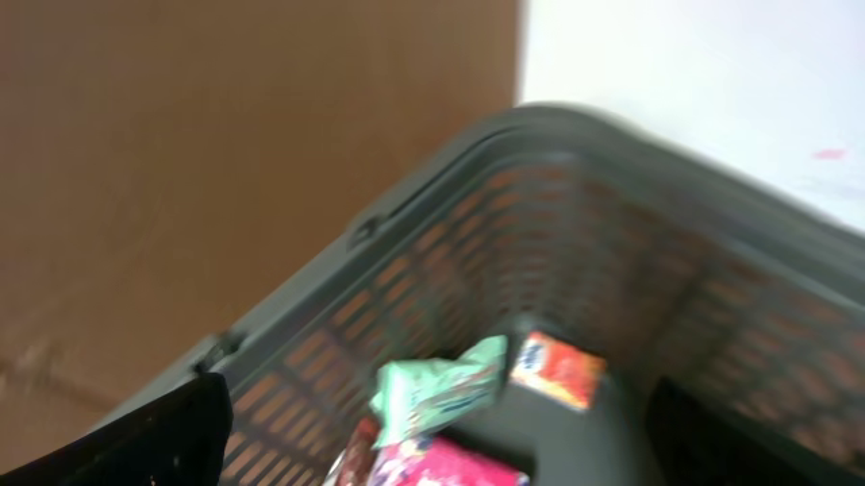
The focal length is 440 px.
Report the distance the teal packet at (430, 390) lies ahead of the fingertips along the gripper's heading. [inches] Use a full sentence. In the pointing direction, the distance still to close between the jaws and the teal packet at (430, 390) is 7.9 inches.
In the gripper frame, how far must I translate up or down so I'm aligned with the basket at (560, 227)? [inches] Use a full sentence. The TCP, moving up or down in the gripper's own frame to center on the basket at (560, 227), needs to go 2.8 inches down.
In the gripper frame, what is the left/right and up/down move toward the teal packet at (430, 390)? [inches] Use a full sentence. The in-plane displacement from the gripper axis to the teal packet at (430, 390) amounts to 0.2 inches left and 7.7 inches down.
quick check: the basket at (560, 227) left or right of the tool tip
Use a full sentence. Relative to the end effector, the basket at (560, 227) falls on the right.
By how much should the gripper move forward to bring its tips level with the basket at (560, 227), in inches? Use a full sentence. The fingertips would draw even with the basket at (560, 227) after a forward move of 9.9 inches.
